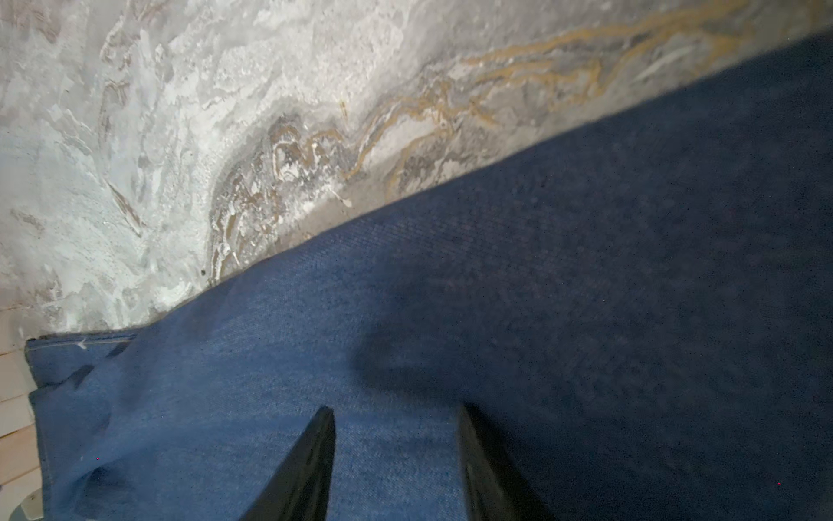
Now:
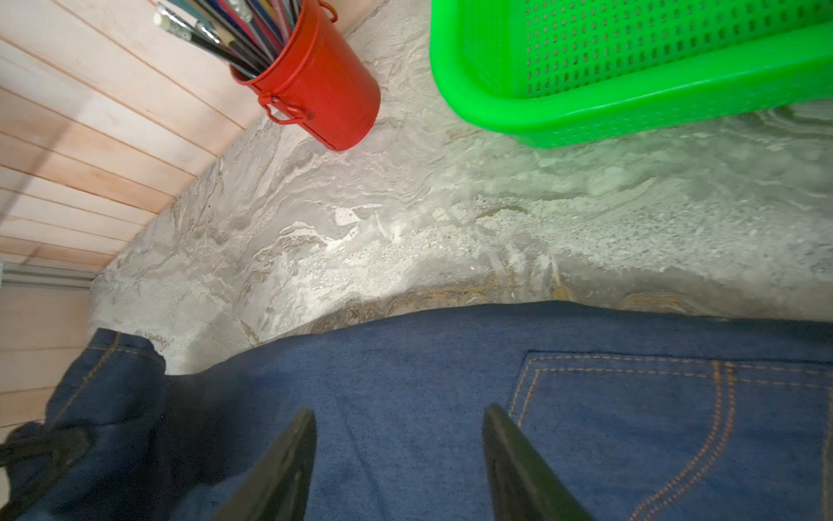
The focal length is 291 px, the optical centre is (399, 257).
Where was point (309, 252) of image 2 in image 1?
[184, 15]
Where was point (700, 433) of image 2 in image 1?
out of view
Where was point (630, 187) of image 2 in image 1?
out of view
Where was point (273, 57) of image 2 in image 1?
out of view
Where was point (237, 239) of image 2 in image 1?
[71, 24]
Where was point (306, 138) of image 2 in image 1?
out of view
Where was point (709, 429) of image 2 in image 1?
out of view
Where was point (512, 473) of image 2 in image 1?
on the gripper
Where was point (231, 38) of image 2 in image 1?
out of view
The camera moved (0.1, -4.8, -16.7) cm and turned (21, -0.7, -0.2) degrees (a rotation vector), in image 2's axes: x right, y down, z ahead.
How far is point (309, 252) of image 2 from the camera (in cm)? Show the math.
Match in image 1: (184, 15)
Lens distortion: small, but non-square pixels can throw off triangulation
Depth by eye ≈ 34.4 cm
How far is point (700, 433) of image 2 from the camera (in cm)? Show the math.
Match in image 1: out of view, so can't triangulate
Depth by eye ≈ 14.5 cm
